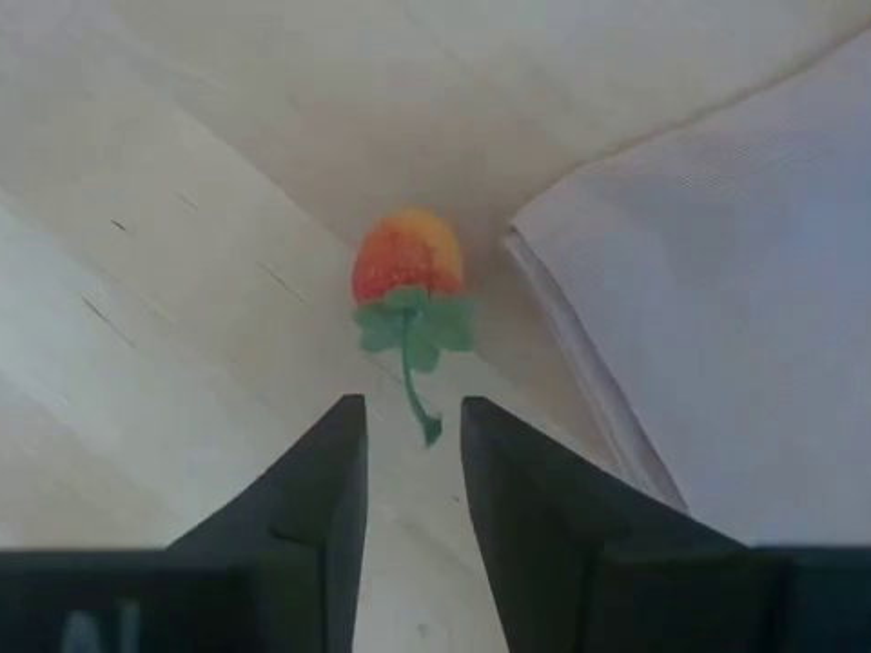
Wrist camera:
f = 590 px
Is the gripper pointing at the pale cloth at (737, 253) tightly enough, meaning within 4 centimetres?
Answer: No.
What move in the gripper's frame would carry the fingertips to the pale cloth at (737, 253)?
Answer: 5.9 centimetres to the right, 3.0 centimetres up, 1.4 centimetres forward.
